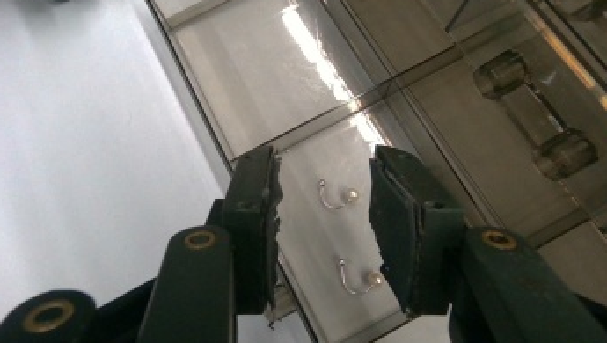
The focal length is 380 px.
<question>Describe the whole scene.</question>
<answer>A dark two-fingered gripper reaches over a clear tray divided into compartments. Two small curved metal pieces with rounded ends lie in the compartment between the fingers, and a larger see-through object sits in a compartment to the right. A plain pale surface fills the left side.</answer>
<question>So how far away from us is the point at <595, 81> in this picture? Give it in inches. A rough figure will do. Leave out the unit.</question>
<answer>3</answer>
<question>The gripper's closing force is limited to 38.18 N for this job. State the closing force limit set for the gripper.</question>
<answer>The closing force limit is 38.18 N.</answer>
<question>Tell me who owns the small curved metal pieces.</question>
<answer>Can't tell from the photo.</answer>
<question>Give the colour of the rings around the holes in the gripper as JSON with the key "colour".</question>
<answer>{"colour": "gold"}</answer>
